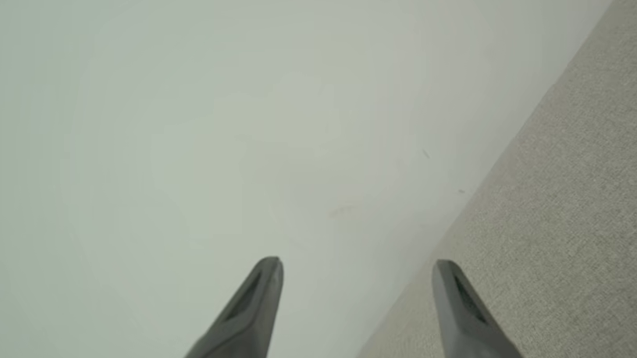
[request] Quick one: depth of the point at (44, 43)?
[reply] 535 mm, roughly.
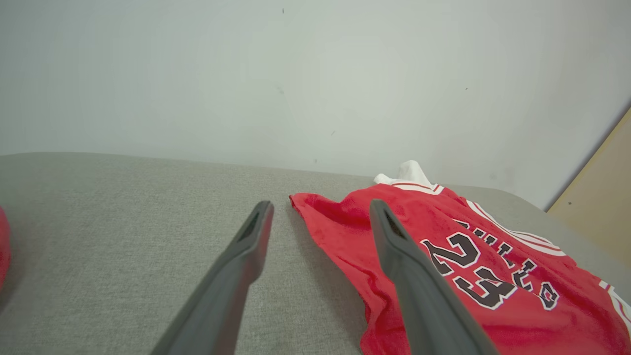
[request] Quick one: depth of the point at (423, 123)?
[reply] 694 mm, roughly.
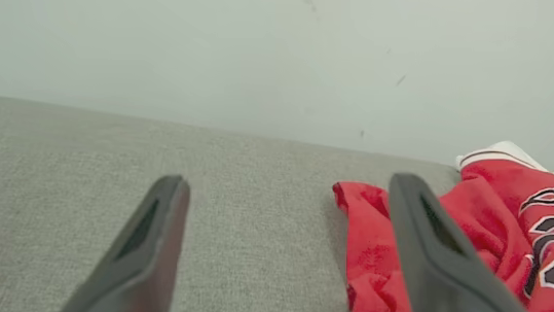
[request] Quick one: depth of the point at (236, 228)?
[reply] 291 mm, roughly.
